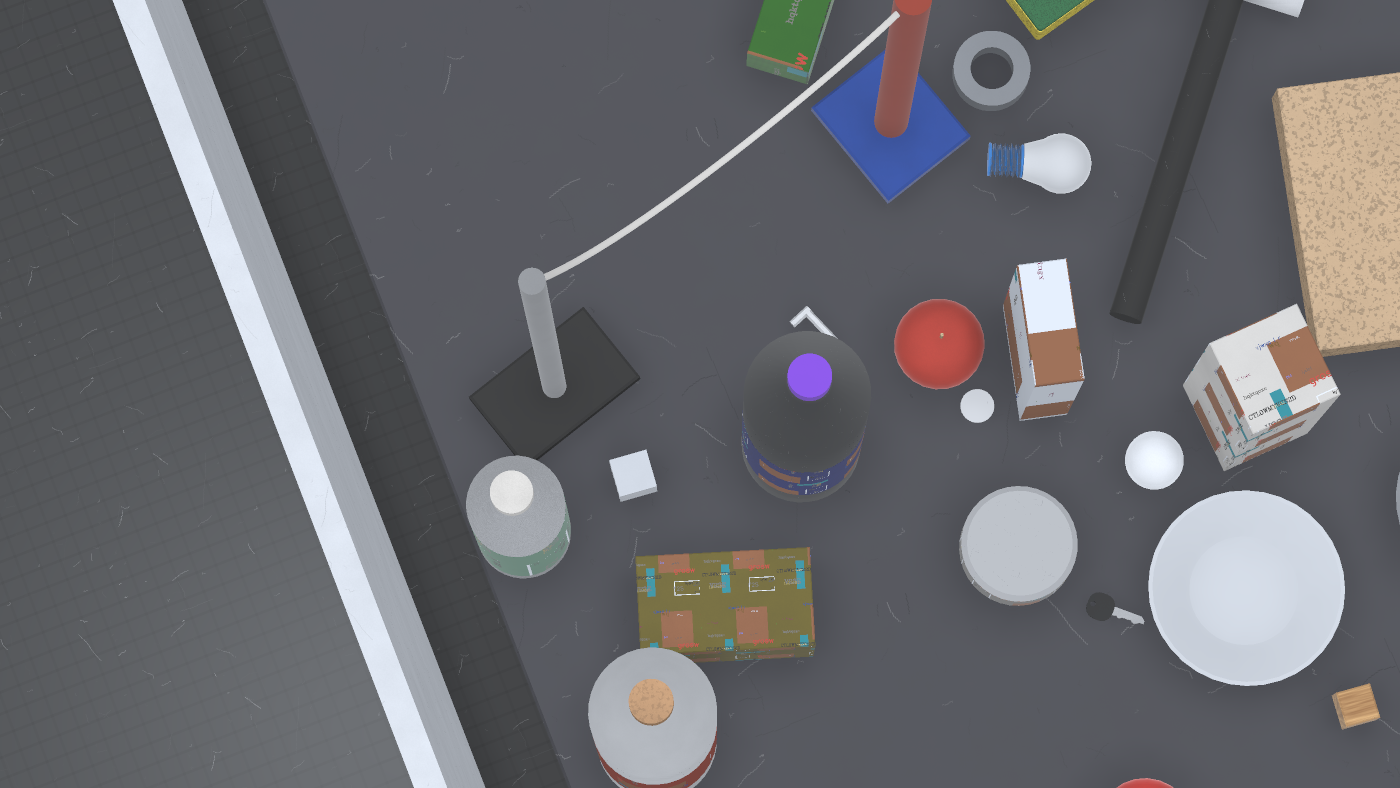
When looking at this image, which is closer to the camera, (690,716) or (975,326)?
(690,716)

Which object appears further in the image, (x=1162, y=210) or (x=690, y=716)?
(x=1162, y=210)

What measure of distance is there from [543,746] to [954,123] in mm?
983

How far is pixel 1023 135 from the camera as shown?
3429 mm

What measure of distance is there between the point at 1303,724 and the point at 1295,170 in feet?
1.337

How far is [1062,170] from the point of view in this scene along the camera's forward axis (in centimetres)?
338.2

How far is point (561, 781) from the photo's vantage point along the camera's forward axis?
4.175 metres

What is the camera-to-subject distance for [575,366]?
3.388 m

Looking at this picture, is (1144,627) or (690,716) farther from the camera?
(1144,627)

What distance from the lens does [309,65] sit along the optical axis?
3439mm

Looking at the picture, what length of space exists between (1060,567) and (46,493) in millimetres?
1229

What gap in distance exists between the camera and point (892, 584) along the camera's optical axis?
337.7 centimetres

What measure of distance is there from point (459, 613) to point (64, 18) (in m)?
0.672

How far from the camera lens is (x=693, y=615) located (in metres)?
3.296

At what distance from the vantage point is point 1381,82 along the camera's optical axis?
3399 millimetres

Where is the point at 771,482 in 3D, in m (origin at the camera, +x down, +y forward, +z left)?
(0.064, 3.327, -0.052)

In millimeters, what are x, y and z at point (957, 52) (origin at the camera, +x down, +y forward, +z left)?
(-254, 3420, -192)
